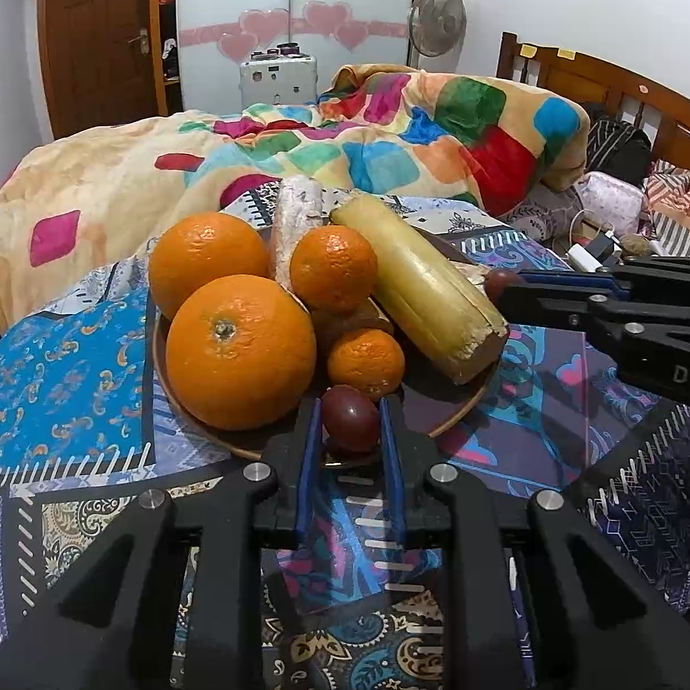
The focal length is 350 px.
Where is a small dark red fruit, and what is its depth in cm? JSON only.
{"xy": [351, 418], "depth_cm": 11.3}
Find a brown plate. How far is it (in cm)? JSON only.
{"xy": [433, 401], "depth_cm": 14.9}
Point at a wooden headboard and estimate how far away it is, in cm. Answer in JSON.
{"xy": [581, 77], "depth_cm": 88.4}
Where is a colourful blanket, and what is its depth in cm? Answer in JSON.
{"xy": [89, 198], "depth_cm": 38.0}
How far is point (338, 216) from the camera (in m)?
0.170
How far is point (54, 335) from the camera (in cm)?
18.0
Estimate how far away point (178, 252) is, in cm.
14.6
